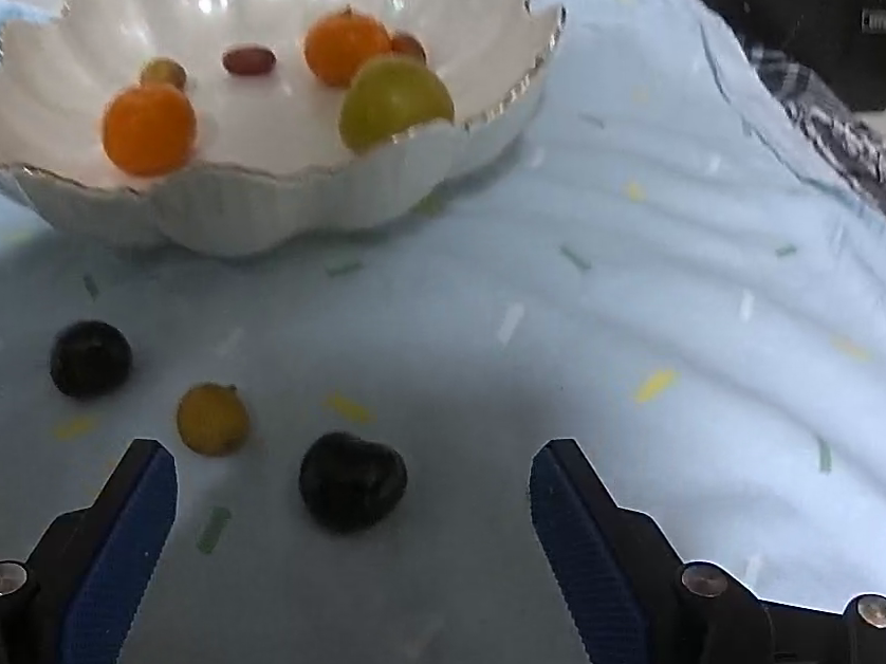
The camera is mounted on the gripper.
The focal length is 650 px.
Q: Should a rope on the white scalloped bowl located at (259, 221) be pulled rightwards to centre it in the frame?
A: Yes
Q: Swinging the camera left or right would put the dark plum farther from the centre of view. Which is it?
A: Right
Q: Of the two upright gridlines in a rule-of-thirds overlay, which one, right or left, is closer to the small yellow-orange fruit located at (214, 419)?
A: Left
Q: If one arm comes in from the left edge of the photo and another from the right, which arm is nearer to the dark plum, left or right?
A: Left
